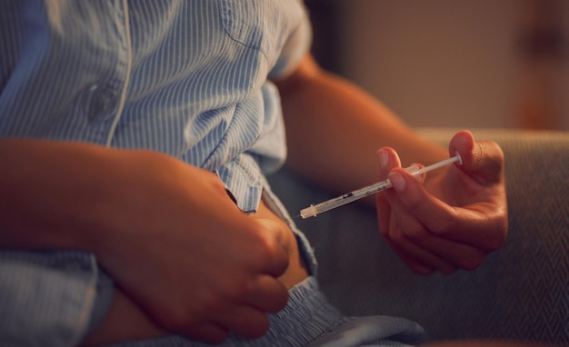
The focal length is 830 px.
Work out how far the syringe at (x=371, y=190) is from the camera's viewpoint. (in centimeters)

58 cm

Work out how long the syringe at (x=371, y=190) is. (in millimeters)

120 mm

